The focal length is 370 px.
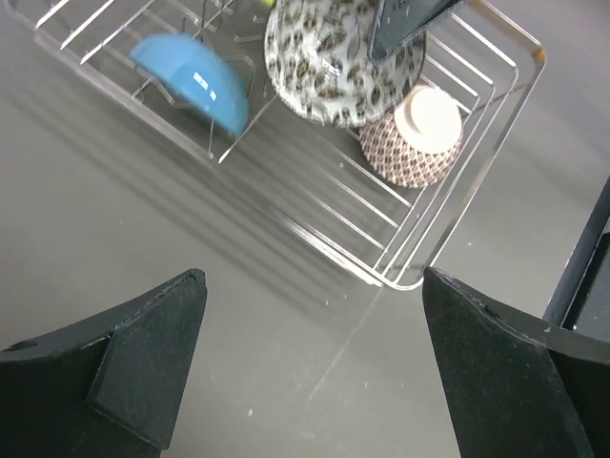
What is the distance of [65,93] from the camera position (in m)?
0.385

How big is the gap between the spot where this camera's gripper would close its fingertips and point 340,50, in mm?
197

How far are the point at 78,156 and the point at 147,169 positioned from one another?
0.223 ft

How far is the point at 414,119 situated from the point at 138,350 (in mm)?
335

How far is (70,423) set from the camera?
0.226ft

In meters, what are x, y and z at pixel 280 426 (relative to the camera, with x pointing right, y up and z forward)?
(-0.028, -0.191, 0.361)

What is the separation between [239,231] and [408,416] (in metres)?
0.262

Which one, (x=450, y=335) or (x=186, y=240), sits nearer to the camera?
(x=450, y=335)

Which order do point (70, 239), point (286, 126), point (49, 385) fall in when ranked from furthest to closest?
1. point (286, 126)
2. point (70, 239)
3. point (49, 385)

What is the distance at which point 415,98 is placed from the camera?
0.367m

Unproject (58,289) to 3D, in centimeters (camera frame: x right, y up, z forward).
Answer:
(-23.7, -5.6, 34.7)

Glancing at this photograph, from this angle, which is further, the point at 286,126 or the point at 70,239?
the point at 286,126

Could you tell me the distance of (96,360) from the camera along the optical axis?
7.6 cm

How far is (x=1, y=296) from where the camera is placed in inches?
13.28

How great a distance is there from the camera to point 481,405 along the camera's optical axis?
0.315 ft

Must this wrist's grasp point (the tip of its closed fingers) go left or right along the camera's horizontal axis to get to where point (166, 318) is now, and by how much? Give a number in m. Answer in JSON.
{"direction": "left", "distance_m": 0.044}

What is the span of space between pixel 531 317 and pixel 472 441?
0.130 feet

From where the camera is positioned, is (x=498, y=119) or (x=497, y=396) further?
(x=498, y=119)

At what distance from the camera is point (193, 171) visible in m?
0.395

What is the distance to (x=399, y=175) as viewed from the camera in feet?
1.292

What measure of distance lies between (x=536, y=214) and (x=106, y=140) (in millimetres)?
512

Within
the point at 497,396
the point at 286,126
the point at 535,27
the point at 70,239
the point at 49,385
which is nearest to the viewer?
the point at 49,385

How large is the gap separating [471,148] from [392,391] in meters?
0.307

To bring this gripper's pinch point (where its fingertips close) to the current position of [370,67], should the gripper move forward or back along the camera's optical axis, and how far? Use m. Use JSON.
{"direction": "forward", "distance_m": 0.124}

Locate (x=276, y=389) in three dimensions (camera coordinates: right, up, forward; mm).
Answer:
(-33, -158, 367)

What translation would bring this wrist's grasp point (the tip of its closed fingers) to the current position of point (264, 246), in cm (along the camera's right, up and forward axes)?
(-4.9, 0.1, 24.4)

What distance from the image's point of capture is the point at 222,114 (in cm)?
31.9
